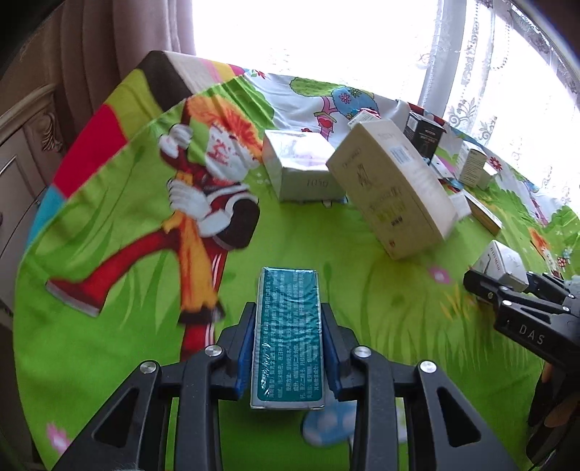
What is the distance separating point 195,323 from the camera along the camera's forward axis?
0.391ft

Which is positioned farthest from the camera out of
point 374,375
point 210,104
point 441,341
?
point 210,104

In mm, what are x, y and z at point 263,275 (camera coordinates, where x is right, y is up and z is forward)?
(-11, -12, 109)

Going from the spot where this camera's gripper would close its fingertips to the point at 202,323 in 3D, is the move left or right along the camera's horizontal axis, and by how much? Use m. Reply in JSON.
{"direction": "left", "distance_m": 0.049}

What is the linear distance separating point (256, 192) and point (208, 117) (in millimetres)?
92

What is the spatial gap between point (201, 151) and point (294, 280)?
14.2cm

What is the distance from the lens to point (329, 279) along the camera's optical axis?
14.7 cm

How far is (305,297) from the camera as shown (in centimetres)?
10.3

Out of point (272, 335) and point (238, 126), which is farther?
point (238, 126)

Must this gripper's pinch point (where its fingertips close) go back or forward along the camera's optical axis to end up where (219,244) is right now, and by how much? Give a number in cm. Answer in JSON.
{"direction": "forward", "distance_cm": 2.7}

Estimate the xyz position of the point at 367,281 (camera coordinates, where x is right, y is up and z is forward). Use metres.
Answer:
(0.056, -0.021, 0.147)

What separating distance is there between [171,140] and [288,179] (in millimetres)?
102

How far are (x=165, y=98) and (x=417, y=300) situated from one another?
259mm

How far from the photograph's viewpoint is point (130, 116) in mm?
114

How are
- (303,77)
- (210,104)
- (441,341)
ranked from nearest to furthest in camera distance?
(441,341), (210,104), (303,77)

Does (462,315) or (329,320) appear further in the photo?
(462,315)

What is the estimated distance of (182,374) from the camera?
6.6cm

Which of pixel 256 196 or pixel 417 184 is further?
pixel 256 196

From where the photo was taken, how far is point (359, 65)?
0.348 meters

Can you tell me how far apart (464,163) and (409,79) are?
0.272 m

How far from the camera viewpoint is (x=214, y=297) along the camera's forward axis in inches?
5.19

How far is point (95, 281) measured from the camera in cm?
9.3

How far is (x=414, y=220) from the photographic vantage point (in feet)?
0.421

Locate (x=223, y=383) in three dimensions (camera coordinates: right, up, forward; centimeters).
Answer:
(-2.1, -4.5, 6.5)

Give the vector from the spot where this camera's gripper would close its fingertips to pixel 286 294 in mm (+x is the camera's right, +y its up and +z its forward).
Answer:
(0, 14, -27)

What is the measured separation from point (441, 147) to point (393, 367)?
463 mm

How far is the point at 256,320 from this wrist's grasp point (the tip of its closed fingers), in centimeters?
3.7
